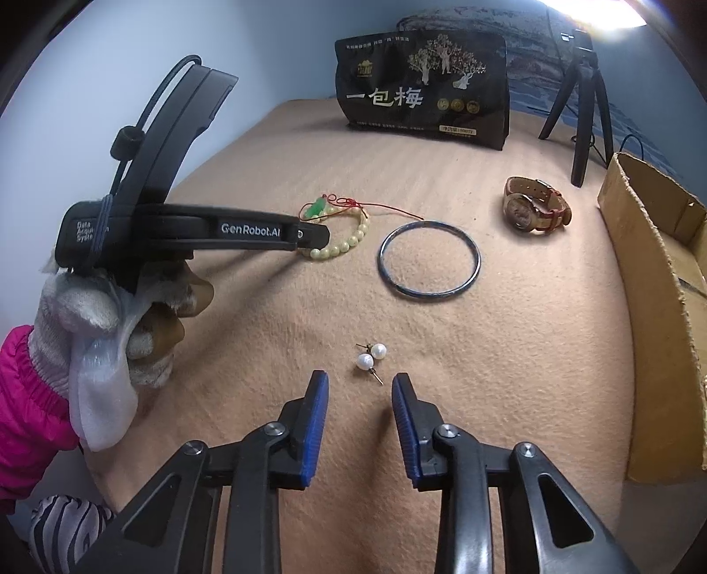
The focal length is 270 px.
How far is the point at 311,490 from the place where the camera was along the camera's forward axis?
11.3cm

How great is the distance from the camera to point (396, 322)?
0.156 metres

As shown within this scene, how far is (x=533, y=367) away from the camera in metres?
0.122

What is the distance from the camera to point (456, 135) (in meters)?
0.269

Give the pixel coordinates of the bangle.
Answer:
(475,258)

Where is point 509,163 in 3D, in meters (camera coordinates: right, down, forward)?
(0.168, -0.158, 0.233)

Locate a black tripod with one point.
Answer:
(583,110)

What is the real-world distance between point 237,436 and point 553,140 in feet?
1.649

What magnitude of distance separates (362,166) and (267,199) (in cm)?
11.0

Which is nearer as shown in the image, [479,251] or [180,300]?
[180,300]

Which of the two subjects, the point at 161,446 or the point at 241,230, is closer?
the point at 241,230

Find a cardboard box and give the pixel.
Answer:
[653, 273]

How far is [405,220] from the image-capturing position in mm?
204

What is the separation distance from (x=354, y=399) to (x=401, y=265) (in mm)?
92

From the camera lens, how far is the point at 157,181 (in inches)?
3.26

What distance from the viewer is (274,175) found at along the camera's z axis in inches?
11.85

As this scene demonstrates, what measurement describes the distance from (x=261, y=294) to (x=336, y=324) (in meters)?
0.066

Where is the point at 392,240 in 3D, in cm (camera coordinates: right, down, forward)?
(2.7, -4.8, 19.4)

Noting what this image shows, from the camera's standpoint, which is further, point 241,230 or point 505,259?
point 505,259

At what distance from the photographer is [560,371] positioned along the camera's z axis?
0.116 metres
